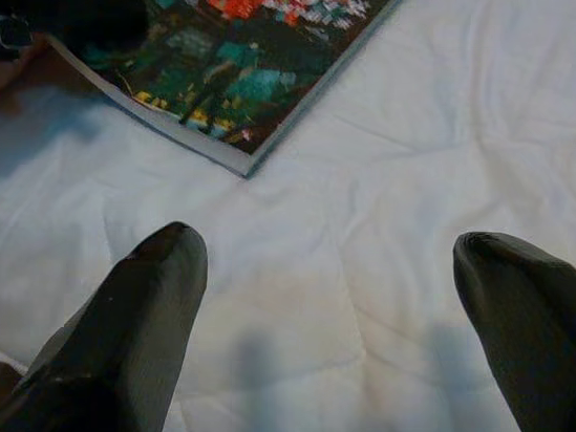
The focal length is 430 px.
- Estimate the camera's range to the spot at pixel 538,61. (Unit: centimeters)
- 22.7 cm.
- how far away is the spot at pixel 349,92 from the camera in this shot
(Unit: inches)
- 9.4 in.
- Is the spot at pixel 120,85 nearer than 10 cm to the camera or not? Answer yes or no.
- No.
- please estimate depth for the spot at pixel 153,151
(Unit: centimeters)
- 23.9 cm.
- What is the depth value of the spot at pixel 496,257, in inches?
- 3.3 in.
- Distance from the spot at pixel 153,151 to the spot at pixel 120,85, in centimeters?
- 4.4 cm.
